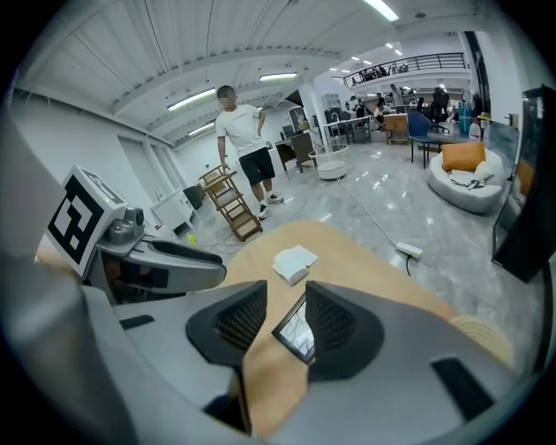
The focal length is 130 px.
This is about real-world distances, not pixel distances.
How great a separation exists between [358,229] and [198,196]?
3955 millimetres

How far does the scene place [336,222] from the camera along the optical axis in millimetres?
1159

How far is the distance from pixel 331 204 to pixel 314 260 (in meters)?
1.16

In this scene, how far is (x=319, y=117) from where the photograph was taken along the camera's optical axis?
4085 mm

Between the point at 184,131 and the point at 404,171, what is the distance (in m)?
6.74

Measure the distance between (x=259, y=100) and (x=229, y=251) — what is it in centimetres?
615.3

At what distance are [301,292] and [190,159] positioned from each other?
257.77 inches

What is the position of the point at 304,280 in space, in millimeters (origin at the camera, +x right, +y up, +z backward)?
(76, -172, -373)

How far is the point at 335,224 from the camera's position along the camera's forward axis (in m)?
1.15

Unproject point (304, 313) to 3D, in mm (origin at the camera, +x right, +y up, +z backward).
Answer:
(62, -224, -291)

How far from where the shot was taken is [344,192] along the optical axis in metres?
1.51

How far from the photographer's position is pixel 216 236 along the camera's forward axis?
178.9 centimetres

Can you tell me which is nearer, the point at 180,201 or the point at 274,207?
the point at 274,207

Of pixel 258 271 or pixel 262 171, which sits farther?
pixel 262 171

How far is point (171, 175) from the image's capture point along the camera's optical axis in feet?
12.49

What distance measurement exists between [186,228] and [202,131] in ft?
15.23

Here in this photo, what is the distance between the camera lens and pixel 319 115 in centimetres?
403.6

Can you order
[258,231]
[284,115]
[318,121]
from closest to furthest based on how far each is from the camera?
[258,231], [318,121], [284,115]

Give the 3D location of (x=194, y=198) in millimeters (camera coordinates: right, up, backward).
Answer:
(-2330, 662, -3358)

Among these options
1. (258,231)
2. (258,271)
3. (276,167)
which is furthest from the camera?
(276,167)

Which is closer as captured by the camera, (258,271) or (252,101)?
(258,271)

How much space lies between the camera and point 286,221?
4.861 feet

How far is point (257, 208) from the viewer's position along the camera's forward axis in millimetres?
2038
